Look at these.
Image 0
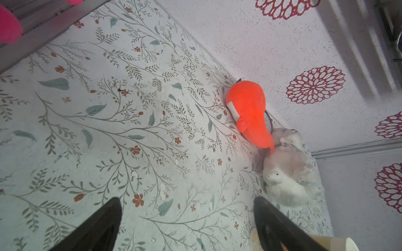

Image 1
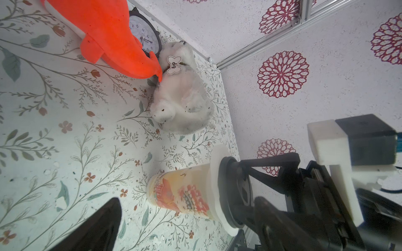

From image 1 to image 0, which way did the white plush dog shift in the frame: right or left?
right
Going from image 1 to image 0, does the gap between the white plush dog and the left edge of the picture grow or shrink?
grow
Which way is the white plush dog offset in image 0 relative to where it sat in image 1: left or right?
right
